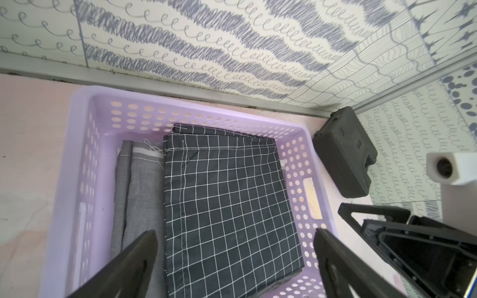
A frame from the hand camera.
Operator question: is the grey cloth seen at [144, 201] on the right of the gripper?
No.
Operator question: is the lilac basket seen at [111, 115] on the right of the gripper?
No.
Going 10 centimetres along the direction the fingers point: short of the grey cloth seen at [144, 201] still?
No.
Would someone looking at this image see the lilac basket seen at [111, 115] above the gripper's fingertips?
Yes.
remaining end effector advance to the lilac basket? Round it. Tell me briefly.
Close to 11 centimetres.
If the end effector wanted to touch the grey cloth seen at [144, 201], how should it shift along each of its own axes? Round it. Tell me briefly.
Shift 10 centimetres left, 5 centimetres down and 8 centimetres forward.
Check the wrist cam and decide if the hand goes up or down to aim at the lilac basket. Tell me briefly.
It's up.
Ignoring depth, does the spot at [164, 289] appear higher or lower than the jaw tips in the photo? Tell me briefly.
In the photo, the spot at [164, 289] appears lower than the jaw tips.
